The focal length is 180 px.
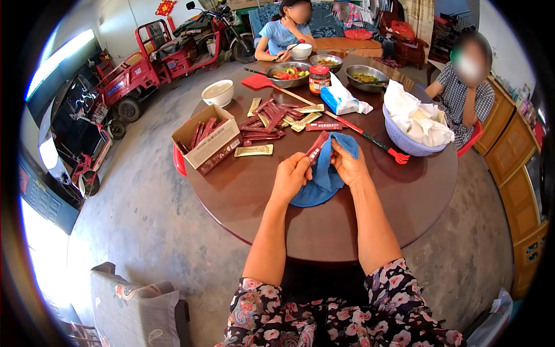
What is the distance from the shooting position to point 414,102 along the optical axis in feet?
1.304

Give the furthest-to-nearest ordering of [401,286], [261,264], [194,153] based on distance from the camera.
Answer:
[194,153] > [261,264] > [401,286]

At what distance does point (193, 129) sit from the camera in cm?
46.8

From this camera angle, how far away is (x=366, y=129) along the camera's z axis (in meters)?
0.539

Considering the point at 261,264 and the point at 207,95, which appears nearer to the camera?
the point at 261,264

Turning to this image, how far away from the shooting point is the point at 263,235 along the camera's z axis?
1.064 feet

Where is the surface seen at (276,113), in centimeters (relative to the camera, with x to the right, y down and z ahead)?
(-2.7, -19.9, 54.4)

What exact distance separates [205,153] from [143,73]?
88.03 inches

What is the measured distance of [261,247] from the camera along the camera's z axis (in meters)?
0.315

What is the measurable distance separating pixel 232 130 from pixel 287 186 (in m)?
0.243

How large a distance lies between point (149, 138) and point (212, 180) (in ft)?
6.207

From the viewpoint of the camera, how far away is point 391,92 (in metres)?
0.422

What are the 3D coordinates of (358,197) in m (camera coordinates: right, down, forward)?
(0.151, 0.044, 0.341)

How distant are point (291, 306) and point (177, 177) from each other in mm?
1374

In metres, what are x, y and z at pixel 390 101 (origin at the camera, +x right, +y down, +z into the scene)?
(0.315, -0.220, 0.423)

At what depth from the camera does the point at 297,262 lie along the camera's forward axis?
1.469 ft

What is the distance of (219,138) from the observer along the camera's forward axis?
0.448 m

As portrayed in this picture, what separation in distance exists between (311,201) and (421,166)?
0.420 metres

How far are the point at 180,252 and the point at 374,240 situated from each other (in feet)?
3.906

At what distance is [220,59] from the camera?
2.167 meters

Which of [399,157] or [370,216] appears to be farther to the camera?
[399,157]

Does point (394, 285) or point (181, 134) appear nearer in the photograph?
point (394, 285)

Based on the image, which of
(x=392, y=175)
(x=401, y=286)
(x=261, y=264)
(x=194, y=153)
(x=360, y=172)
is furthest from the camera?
(x=392, y=175)
